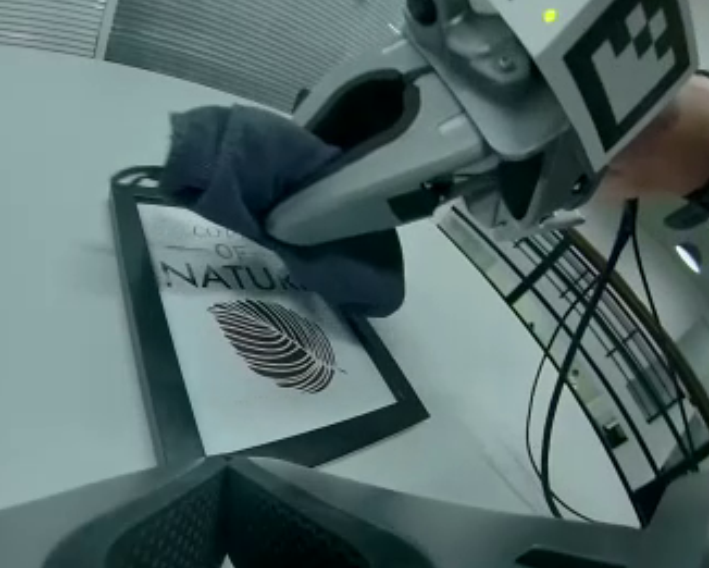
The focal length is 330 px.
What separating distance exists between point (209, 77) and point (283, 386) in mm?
1290

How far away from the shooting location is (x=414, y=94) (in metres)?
0.14

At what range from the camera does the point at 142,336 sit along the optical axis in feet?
0.37

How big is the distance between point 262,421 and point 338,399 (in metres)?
0.05

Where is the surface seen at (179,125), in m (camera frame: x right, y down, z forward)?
(-0.065, -0.067, 0.113)

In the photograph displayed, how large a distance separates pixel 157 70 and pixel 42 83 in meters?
0.87

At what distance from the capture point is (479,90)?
0.397 feet

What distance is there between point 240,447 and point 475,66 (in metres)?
0.17

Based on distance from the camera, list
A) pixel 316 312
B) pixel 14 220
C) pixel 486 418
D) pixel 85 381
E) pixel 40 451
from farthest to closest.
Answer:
pixel 486 418, pixel 316 312, pixel 14 220, pixel 85 381, pixel 40 451

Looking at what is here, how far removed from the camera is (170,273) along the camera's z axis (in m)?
0.15

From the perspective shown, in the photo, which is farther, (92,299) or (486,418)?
(486,418)

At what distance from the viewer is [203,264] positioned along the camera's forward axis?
17.5cm

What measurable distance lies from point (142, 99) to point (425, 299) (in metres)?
0.43

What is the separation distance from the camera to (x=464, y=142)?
121mm

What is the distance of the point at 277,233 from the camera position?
15.4 centimetres

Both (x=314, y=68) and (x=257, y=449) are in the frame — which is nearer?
(x=257, y=449)

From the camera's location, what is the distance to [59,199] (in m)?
0.14

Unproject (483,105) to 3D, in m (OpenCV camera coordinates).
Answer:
(0.050, -0.063, 0.119)

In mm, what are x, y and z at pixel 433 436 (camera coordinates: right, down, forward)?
(52, 90, 198)

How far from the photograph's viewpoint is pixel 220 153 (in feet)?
0.40

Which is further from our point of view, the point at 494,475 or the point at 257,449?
the point at 494,475

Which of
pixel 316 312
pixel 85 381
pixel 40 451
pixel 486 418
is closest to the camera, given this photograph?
pixel 40 451

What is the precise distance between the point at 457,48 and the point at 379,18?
61.61 inches
